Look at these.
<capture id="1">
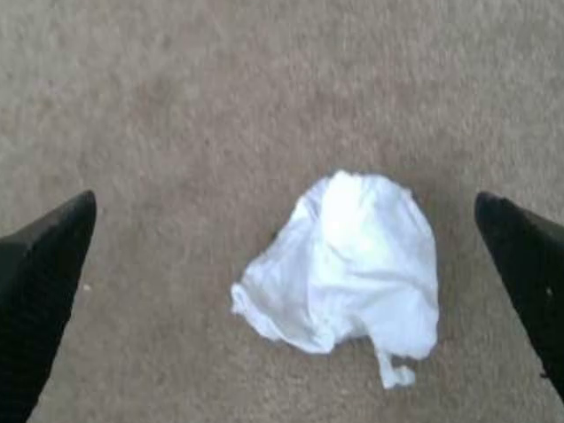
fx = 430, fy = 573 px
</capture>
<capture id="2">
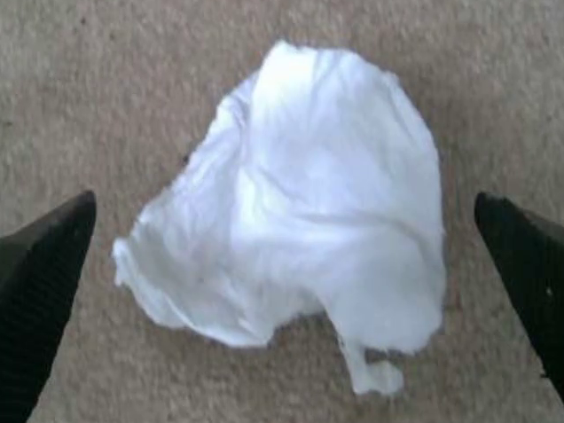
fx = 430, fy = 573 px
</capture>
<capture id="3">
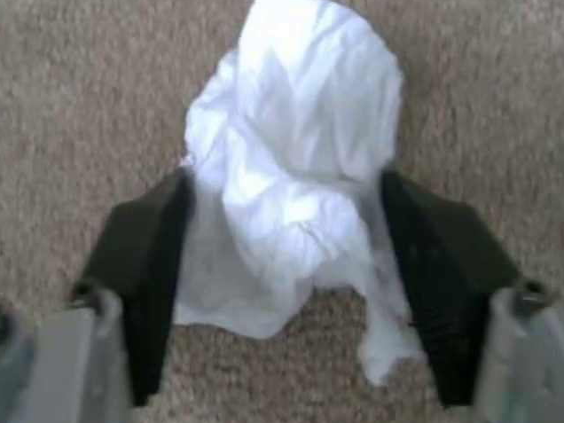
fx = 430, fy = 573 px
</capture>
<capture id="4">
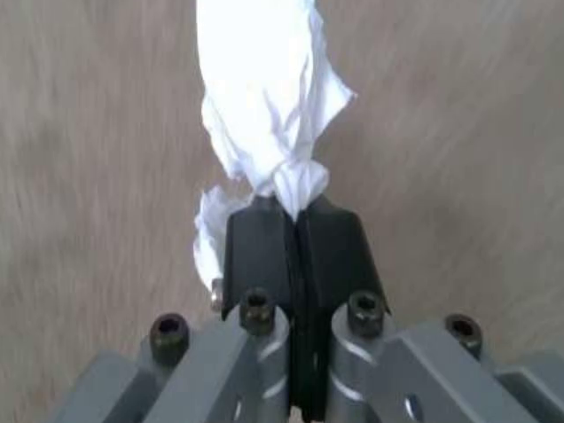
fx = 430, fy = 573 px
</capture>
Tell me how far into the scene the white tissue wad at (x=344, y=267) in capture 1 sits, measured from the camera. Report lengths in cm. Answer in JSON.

{"result_cm": 21.5}

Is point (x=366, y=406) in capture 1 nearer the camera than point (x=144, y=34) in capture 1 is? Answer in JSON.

{"result": true}

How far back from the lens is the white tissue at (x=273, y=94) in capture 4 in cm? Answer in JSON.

{"result_cm": 12.7}

